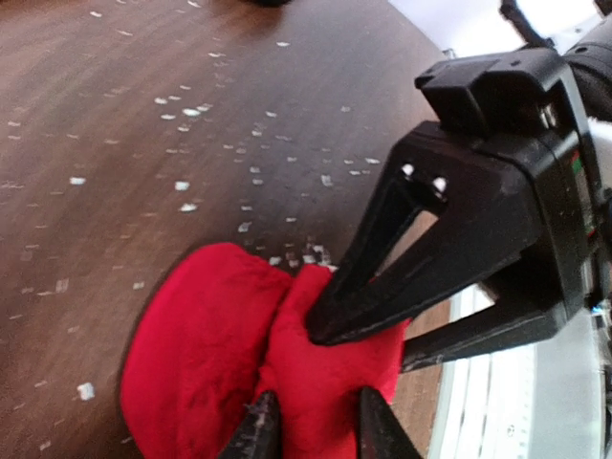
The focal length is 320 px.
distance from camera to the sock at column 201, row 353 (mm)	94
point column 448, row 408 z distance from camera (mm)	155
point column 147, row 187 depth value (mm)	110
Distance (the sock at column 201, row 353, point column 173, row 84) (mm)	121
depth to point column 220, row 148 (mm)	135
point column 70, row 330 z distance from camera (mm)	77
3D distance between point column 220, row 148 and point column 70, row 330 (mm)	96
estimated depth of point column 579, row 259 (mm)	75
